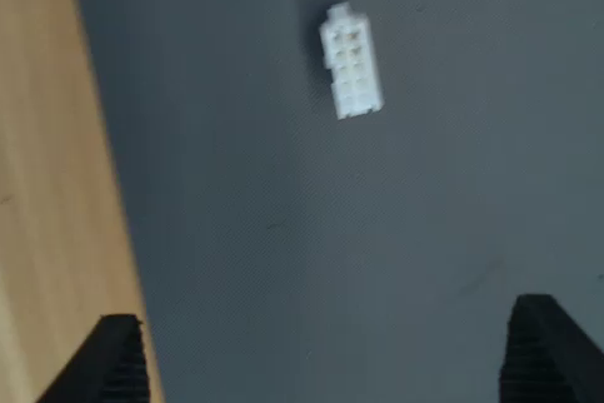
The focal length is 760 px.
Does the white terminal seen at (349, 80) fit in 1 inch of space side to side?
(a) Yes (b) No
a
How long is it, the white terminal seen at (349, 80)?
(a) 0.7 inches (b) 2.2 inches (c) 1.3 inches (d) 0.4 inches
c
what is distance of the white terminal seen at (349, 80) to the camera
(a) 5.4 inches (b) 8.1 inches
b
